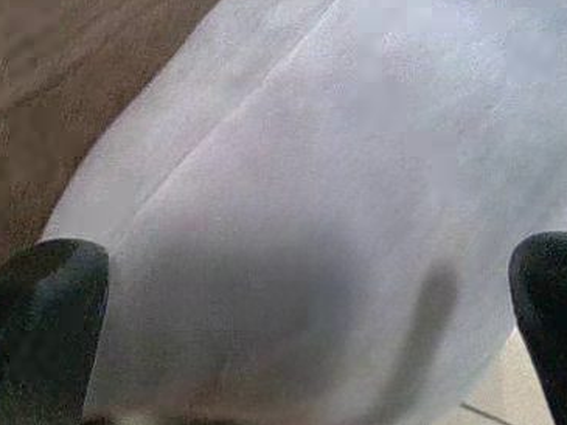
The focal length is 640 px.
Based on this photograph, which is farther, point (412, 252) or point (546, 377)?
point (412, 252)

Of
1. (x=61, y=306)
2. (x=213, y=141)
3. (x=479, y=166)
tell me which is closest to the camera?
(x=61, y=306)

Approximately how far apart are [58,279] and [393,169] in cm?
7.9

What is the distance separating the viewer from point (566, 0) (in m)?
0.155

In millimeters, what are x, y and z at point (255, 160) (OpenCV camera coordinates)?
(-6, -11, 129)

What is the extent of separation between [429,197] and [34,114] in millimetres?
94

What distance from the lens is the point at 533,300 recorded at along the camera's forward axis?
99mm

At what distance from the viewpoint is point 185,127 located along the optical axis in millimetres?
133

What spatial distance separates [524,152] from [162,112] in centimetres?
8.9

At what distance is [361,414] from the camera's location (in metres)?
0.164

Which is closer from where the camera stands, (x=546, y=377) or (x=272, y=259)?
(x=546, y=377)

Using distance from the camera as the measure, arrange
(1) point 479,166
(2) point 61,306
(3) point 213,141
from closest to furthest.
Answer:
(2) point 61,306
(3) point 213,141
(1) point 479,166

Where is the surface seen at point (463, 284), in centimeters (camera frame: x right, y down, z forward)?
(4.5, 1.8, 16.1)

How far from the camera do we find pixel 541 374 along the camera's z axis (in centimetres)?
9.7

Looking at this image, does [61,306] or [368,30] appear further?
[368,30]

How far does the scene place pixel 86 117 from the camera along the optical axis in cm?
15.5

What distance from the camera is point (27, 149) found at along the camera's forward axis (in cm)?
15.0

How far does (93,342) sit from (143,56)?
0.275ft

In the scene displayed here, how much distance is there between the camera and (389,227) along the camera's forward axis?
0.140 metres

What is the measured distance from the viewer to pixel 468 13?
144mm

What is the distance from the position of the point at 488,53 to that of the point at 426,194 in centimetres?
3.6

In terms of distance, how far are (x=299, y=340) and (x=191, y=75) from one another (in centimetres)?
6.5

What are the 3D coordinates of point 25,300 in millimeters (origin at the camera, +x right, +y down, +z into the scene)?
(-31, 11, 76)
